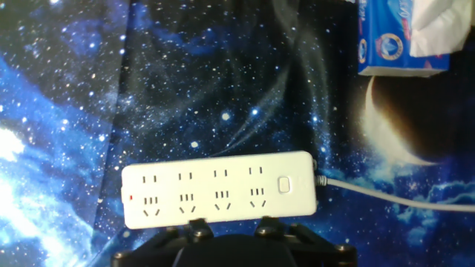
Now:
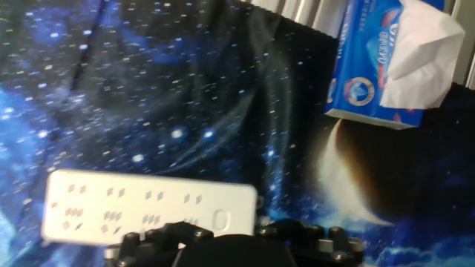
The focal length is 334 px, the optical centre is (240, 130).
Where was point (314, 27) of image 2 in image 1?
out of view
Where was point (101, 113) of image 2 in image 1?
[152, 110]
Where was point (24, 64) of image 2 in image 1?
[70, 76]
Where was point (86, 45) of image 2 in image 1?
[124, 50]
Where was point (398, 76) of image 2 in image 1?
[422, 26]
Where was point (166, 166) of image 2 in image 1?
[222, 147]
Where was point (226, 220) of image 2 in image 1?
[289, 184]
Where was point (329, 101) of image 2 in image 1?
[361, 61]
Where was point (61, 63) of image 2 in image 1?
[104, 70]
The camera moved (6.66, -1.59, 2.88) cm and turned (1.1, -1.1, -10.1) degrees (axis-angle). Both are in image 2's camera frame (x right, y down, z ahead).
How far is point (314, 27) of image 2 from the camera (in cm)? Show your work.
Same point in image 1: out of view, so can't triangulate
Estimated depth ≈ 40.7 cm
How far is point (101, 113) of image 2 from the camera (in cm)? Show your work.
Same point in image 1: (152, 110)
Lens distortion: small
With the camera's turn undone = (152, 110) rotated by (-1.1, 1.1, 10.1) degrees = (163, 102)
Parallax in x = 163 - 101 = 62 px
Pixels from centre = 163 - 240 = -77 px
Depth = (focal length * move right - pixels from centre * move ahead) / parallax = (334 * 6.66 - (-77) * 2.88) / 62 = (2224.44 - (-221.76)) / 62 = 2446.2 / 62 = 39.5 cm
